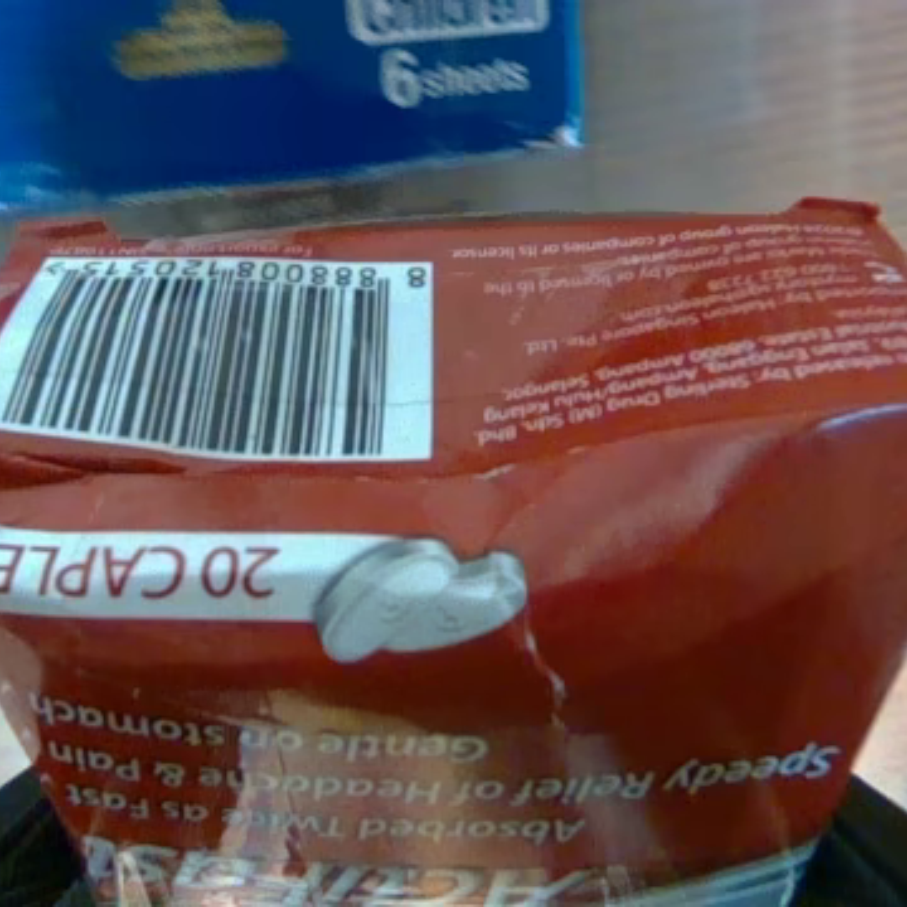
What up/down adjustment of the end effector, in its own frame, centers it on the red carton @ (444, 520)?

up 46 mm

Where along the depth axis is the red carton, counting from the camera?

about 51 mm

